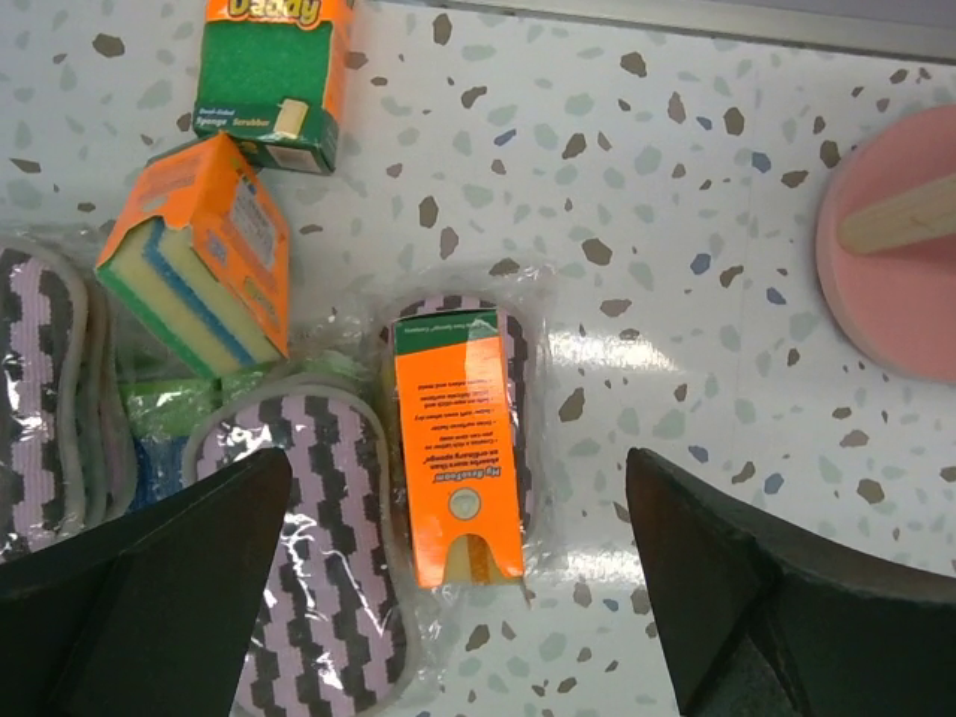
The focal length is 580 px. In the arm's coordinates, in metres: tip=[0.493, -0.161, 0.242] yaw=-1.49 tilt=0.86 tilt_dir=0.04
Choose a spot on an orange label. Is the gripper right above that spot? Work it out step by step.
Orange label: at (459, 448)
Going straight down, the gripper lands at: (453, 425)
Gap right in the image ≈ 0.002 m
Gap up in the image ≈ -0.010 m
Image right, in the arm's axes = (cos(yaw), sin(yaw)) = (cos(-1.49), sin(-1.49)) = (0.081, -0.997)
Image up, in the arm's axes = (-sin(yaw), cos(yaw)) = (0.997, 0.081)
Move = gap right × image right + gap up × image up = 0.002 × (0.081, -0.997) + (-0.010) × (0.997, 0.081) = (-0.010, -0.003) m
Target = tip + move = (0.493, -0.161) + (-0.010, -0.003) = (0.483, -0.164) m
Distance to move = √((-0.010)² + (-0.003)²) = 0.010 m
Lined up (within 0.02 m)? 0.010 < 0.02, so yes
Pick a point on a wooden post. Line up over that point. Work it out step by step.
Wooden post: at (896, 239)
Going straight down, the gripper lands at: (453, 425)
Gap right in the image ≈ 0.250 m
Gap up in the image ≈ 0.098 m
Image right, in the arm's axes = (cos(yaw), sin(yaw)) = (cos(-1.49), sin(-1.49)) = (0.081, -0.997)
Image up, in the arm's axes = (-sin(yaw), cos(yaw)) = (0.997, 0.081)
Move = gap right × image right + gap up × image up = 0.250 × (0.081, -0.997) + 0.098 × (0.997, 0.081) = (0.118, -0.241) m
Target = tip + move = (0.493, -0.161) + (0.118, -0.241) = (0.611, -0.402) m
Distance to move = √(0.118² + (-0.241)²) = 0.268 m
Lined up to begin with (within 0.02 m)? 0.268 ≥ 0.02, so no
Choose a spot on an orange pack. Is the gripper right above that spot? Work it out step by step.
Orange pack: at (202, 269)
Going straight down, the gripper lands at: (453, 425)
Gap right in the image ≈ -0.103 m
Gap up in the image ≈ 0.064 m
Image right, in the arm's axes = (cos(yaw), sin(yaw)) = (cos(-1.49), sin(-1.49)) = (0.081, -0.997)
Image up, in the arm's axes = (-sin(yaw), cos(yaw)) = (0.997, 0.081)
Move = gap right × image right + gap up × image up = -0.103 × (0.081, -0.997) + 0.064 × (0.997, 0.081) = (0.055, 0.108) m
Target = tip + move = (0.493, -0.161) + (0.055, 0.108) = (0.548, -0.053) m
Distance to move = √(0.055² + 0.108²) = 0.121 m
Lined up (within 0.02 m)? 0.121 ≥ 0.02, so no
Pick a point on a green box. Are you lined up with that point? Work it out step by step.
Green box: at (277, 75)
Going straight down, the gripper lands at: (453, 425)
Gap right in the image ≈ -0.098 m
Gap up in the image ≈ 0.186 m
Image right, in the arm's axes = (cos(yaw), sin(yaw)) = (cos(-1.49), sin(-1.49)) = (0.081, -0.997)
Image up, in the arm's axes = (-sin(yaw), cos(yaw)) = (0.997, 0.081)
Move = gap right × image right + gap up × image up = -0.098 × (0.081, -0.997) + 0.186 × (0.997, 0.081) = (0.178, 0.113) m
Target = tip + move = (0.493, -0.161) + (0.178, 0.113) = (0.671, -0.048) m
Distance to move = √(0.178² + 0.113²) = 0.211 m
Lined up (within 0.02 m)? 0.211 ≥ 0.02, so no
